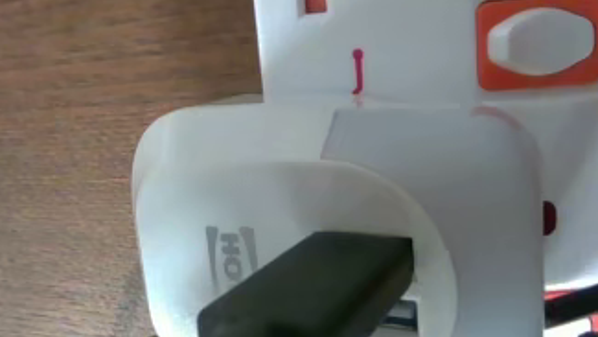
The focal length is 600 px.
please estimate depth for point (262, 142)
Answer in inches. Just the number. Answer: 3.5
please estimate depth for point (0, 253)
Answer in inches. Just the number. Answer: 7.7
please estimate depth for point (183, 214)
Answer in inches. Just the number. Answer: 3.8
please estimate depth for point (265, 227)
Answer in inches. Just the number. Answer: 3.5
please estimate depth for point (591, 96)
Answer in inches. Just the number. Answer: 4.0
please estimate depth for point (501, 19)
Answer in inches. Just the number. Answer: 4.0
